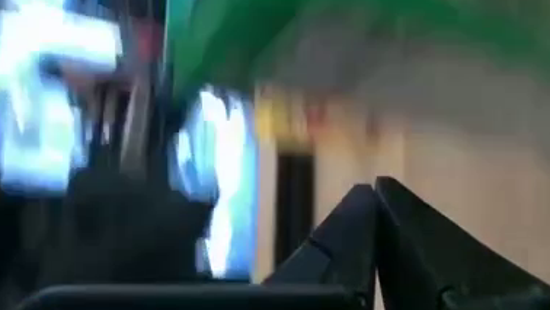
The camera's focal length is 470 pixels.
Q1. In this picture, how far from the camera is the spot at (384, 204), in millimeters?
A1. 87 millimeters

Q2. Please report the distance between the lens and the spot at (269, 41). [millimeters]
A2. 98 millimeters

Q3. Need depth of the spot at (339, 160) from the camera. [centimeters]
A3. 55.2 centimeters

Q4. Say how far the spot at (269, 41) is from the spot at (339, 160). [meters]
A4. 0.462 meters

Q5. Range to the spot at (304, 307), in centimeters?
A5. 3.5 centimeters

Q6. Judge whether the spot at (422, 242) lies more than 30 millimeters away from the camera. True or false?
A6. True

